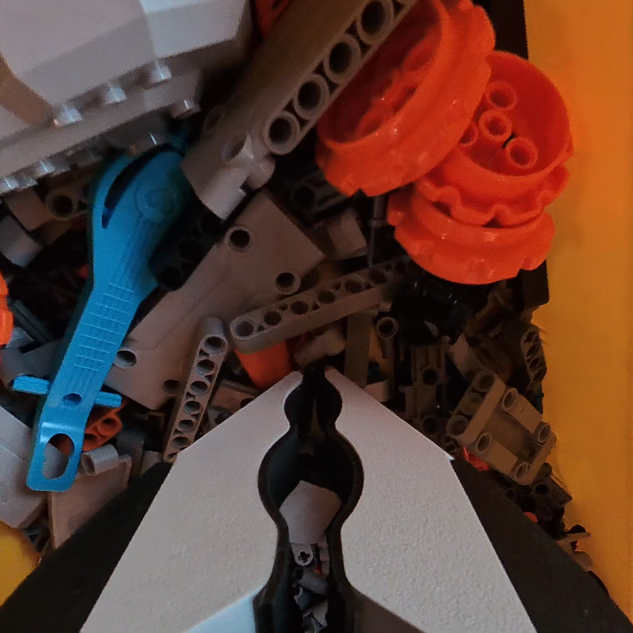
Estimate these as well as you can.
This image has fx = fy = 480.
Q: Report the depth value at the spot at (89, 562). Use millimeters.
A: About 69 millimeters.
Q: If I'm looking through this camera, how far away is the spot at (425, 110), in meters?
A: Depth: 0.096 meters.
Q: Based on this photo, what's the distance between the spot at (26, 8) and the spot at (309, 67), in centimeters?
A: My estimate is 4.5 centimeters.
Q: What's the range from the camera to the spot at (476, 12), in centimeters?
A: Maybe 10.1 centimeters.
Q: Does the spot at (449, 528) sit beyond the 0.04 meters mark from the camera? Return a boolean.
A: true
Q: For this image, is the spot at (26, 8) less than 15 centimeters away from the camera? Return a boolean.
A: true
